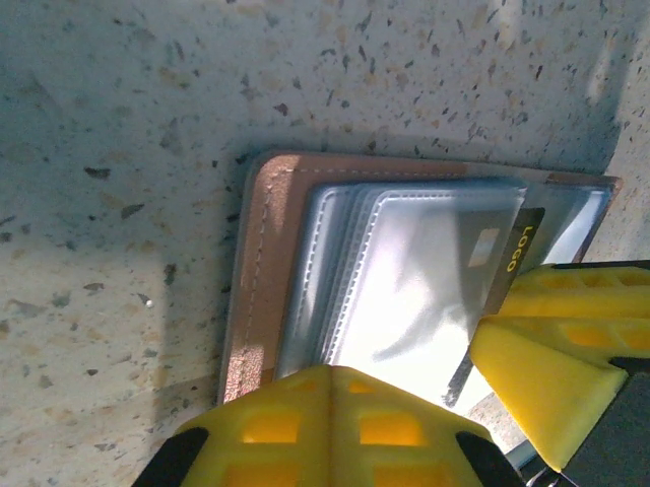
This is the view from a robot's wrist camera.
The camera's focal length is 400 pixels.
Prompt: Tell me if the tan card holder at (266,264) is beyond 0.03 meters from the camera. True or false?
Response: true

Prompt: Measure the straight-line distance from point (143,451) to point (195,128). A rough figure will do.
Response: 0.07 meters

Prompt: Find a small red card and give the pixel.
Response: can't see any small red card

